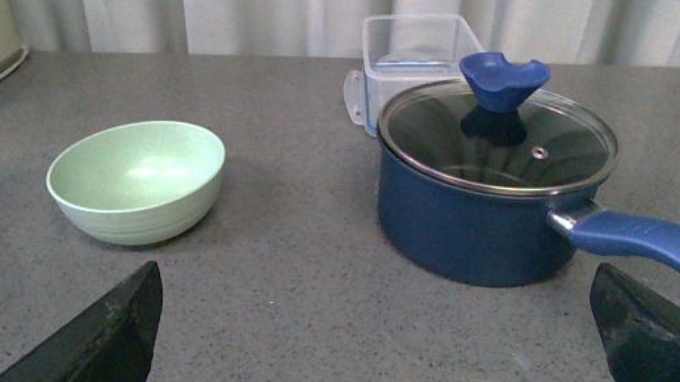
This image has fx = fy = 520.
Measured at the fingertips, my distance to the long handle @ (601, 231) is 25 cm.
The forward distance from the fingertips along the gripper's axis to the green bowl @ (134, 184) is 31 cm.
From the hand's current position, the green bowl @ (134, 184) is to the left.
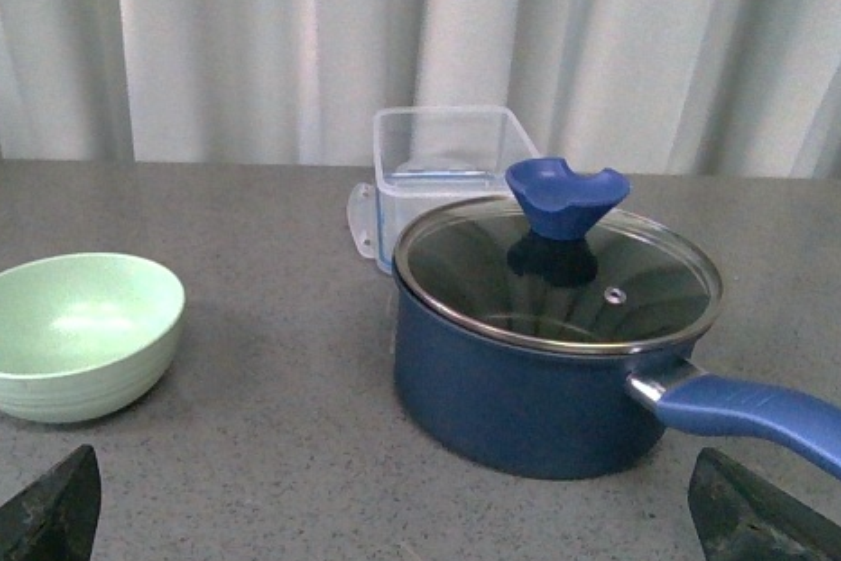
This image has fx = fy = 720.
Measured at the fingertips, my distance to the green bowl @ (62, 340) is 40 cm.
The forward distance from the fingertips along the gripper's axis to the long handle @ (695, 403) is 16 cm.
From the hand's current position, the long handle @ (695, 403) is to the right.
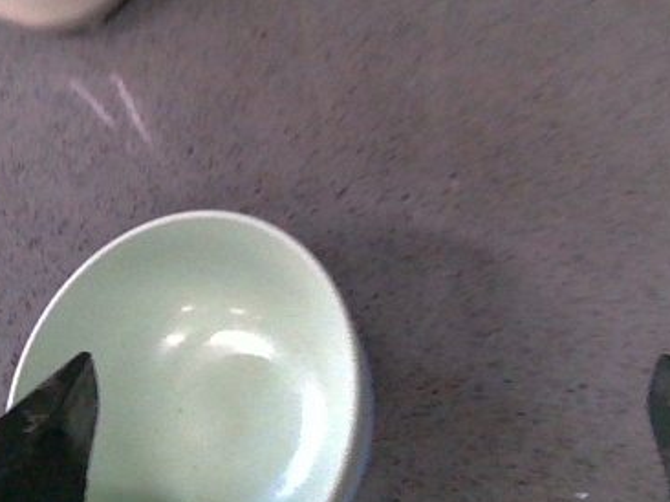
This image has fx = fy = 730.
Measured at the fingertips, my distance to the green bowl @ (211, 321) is 20 cm.
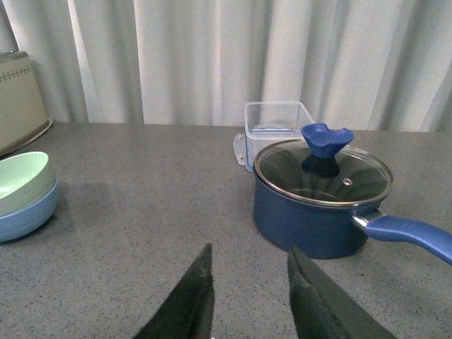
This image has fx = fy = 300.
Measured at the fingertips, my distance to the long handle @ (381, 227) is 25 cm.
